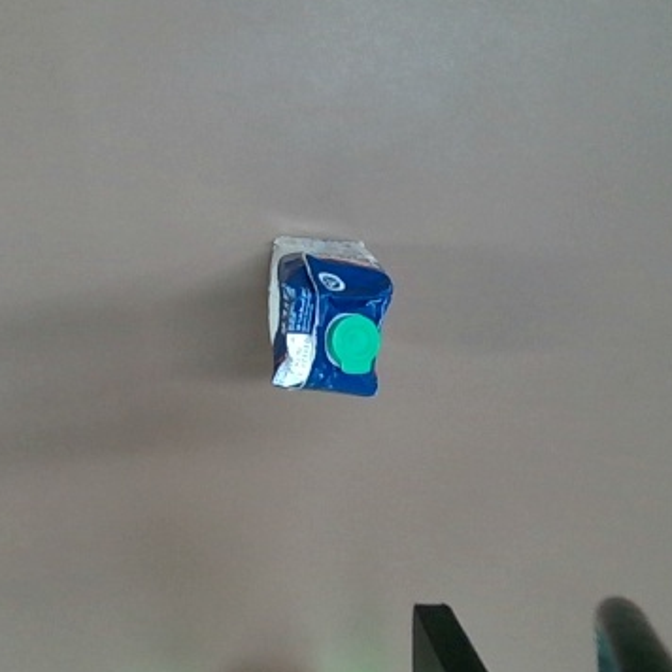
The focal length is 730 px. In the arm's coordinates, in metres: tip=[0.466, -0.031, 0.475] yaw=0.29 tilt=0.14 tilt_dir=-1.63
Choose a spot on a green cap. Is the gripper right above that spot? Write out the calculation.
Green cap: at (352, 335)
Going straight down, the gripper lands at: (253, 286)
Offset right in the picture ~ 0.063 m
Offset up in the picture ~ 0.003 m
Picture right, in the arm's axes = (cos(yaw), sin(yaw)) = (cos(0.29), sin(0.29)) = (0.958, 0.286)
Picture up, in the arm's axes = (-sin(yaw), cos(yaw)) = (-0.286, 0.958)
Move = offset right * picture right + offset up * picture up = 0.063 * (0.958, 0.286) + 0.003 * (-0.286, 0.958) = (0.059, 0.021) m
Goal = tip + move = (0.466, -0.031) + (0.059, 0.021) = (0.525, -0.010) m
Length of the move = sqrt(0.059**2 + 0.021**2) = 0.063 m
Lined up (within 0.02 m)? 0.063 >= 0.02, so no
